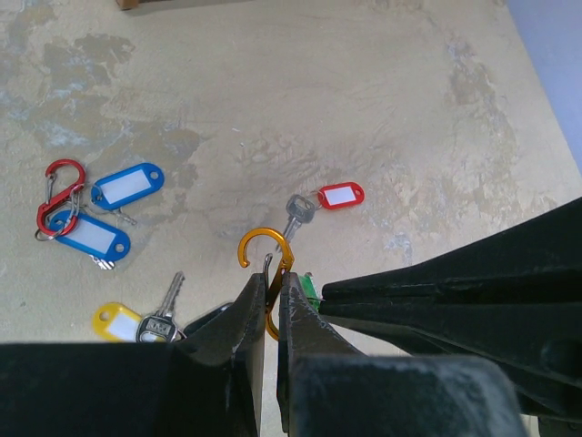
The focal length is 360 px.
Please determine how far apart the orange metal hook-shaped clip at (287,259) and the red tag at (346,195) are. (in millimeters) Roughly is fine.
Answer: 183 mm.
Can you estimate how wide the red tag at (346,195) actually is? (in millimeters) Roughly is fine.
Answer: 22 mm.
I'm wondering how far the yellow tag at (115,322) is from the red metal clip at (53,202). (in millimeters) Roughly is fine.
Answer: 86 mm.
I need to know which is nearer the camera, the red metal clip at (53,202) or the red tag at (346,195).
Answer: The red metal clip.
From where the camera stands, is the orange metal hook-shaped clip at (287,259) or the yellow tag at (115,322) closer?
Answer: The orange metal hook-shaped clip.
